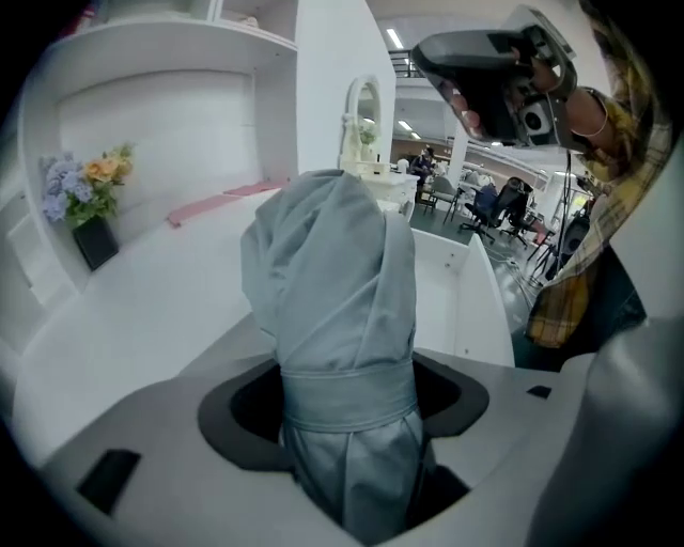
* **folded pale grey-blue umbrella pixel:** 333,319
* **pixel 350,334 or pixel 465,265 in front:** pixel 350,334
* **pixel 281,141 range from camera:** 0.470 m
